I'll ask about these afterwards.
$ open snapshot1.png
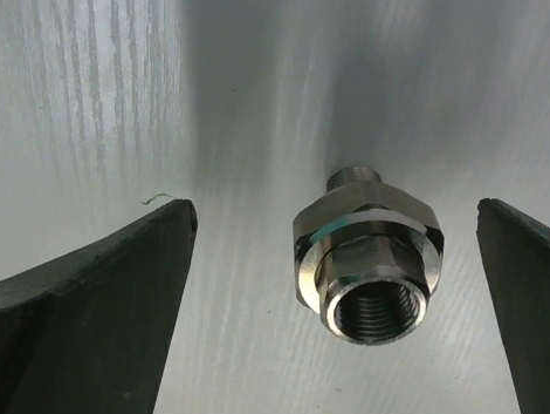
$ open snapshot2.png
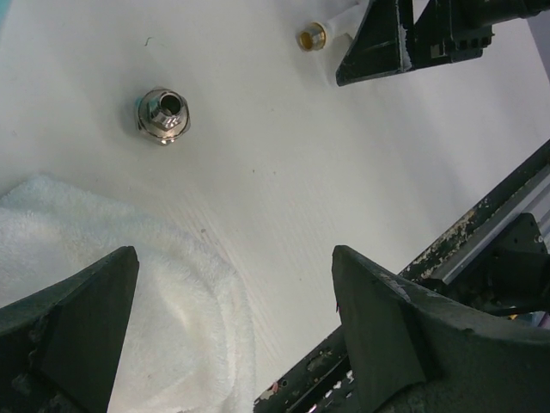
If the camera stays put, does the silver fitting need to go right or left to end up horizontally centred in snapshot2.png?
right
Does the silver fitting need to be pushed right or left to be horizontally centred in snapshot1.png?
left
